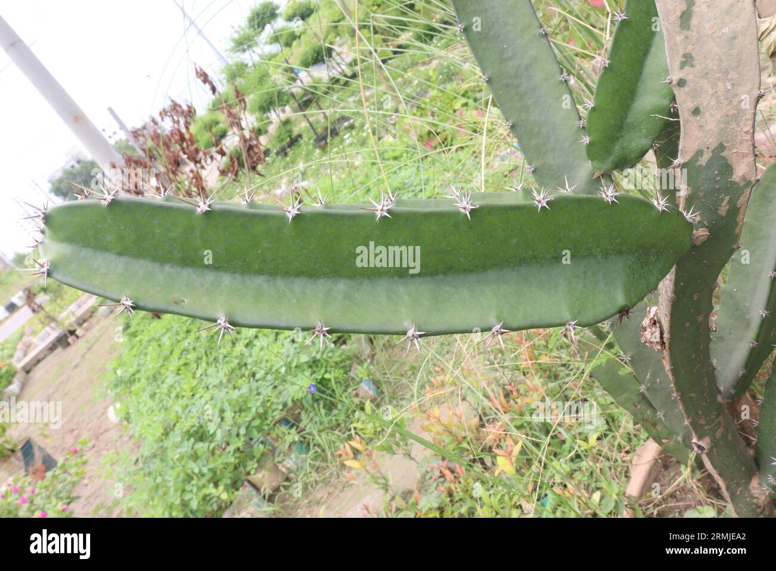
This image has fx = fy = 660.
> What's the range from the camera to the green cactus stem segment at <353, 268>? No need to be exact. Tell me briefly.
Estimated at 35 cm.
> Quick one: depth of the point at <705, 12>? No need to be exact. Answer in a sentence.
The point at <705, 12> sits about 34 cm away.
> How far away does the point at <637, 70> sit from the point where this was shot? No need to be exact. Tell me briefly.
Approximately 40 cm.
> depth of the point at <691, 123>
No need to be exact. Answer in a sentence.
That's 36 cm.
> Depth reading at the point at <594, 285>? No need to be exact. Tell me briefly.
About 35 cm from the camera.
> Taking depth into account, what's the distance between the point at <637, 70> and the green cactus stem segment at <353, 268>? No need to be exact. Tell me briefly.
Approximately 22 cm.
